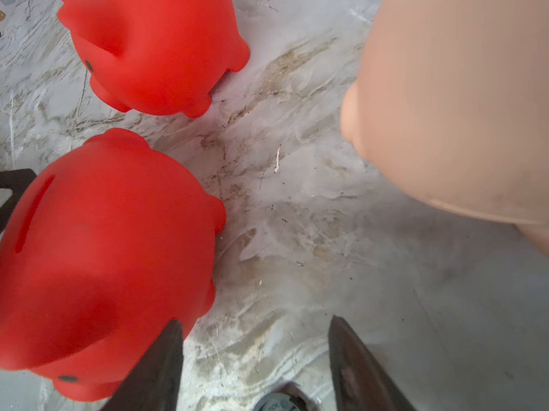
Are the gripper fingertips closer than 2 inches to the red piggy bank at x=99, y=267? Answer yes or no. no
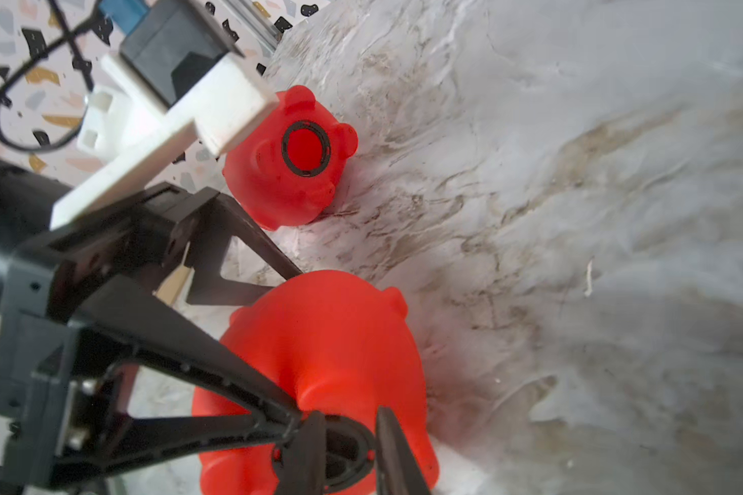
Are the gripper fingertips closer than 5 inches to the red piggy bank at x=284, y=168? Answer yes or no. no
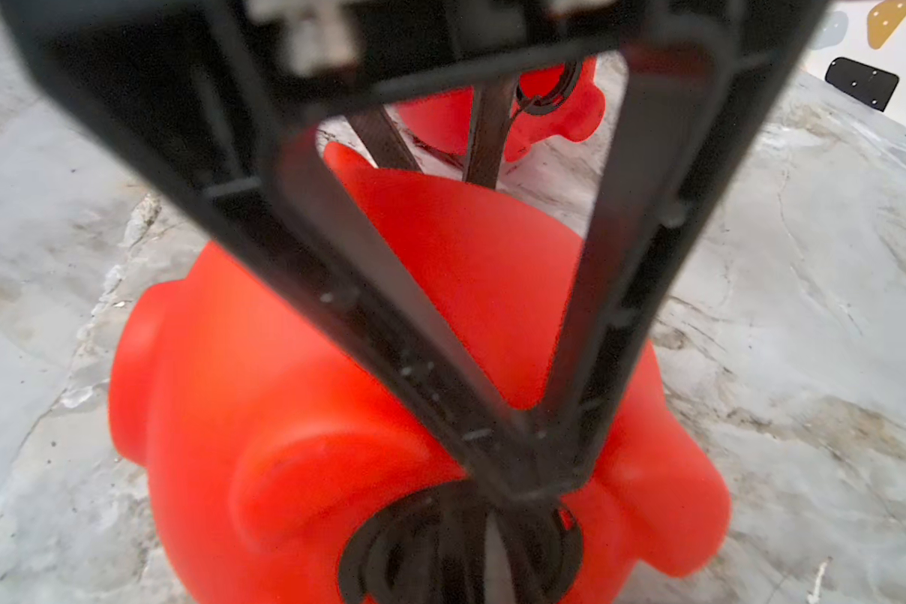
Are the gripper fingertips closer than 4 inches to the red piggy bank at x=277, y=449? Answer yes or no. yes
